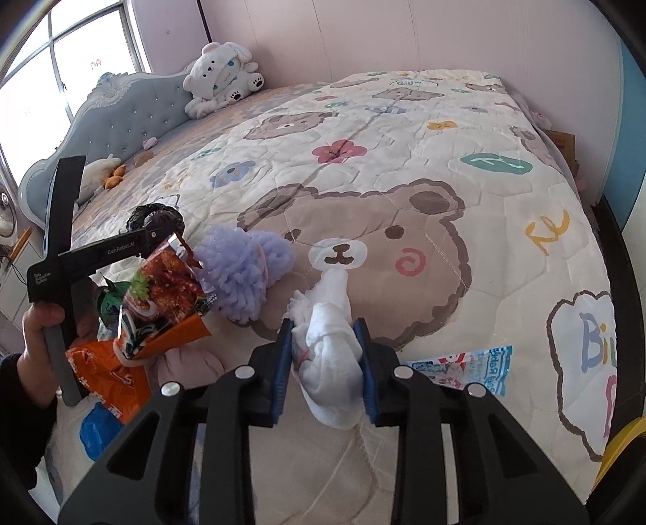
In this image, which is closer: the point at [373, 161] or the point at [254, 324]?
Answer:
That would be the point at [254, 324].
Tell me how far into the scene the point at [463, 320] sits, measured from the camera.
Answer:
The depth is 0.134m.
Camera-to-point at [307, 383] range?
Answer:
Roughly 0.091m from the viewpoint.
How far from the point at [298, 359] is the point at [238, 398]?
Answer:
The distance is about 0.041m.
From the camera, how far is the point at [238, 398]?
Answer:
0.063m.
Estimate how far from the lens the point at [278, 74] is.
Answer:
The point at [278, 74] sits about 1.482m away.
